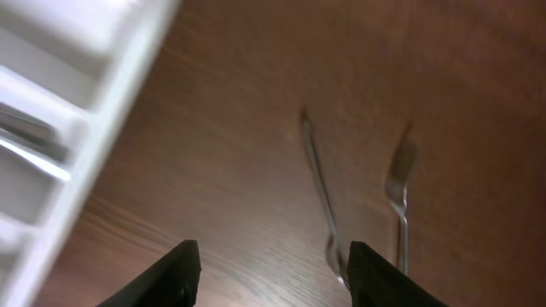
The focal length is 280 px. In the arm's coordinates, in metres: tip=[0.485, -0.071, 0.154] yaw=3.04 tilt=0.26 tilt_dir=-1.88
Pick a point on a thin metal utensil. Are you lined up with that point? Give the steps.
Thin metal utensil: at (404, 156)
Where the gripper would land: (261, 160)
Error right in the picture: about 0.134 m
Error up in the picture: about 0.004 m
Picture right, in the arm's axes = (cos(yaw), sin(yaw)) = (cos(3.04), sin(3.04)) = (-0.995, 0.101)
Picture up, in the arm's axes = (-sin(yaw), cos(yaw)) = (-0.101, -0.995)
Move = error right * picture right + error up * picture up = 0.134 * (-0.995, 0.101) + 0.004 * (-0.101, -0.995) = (-0.134, 0.010) m
New position = tip + move = (0.485, -0.071) + (-0.134, 0.010) = (0.351, -0.061) m
Length of the move = sqrt((-0.134)^2 + 0.010^2) = 0.134 m
Lined up (within 0.02 m)? 0.134 >= 0.02, so no
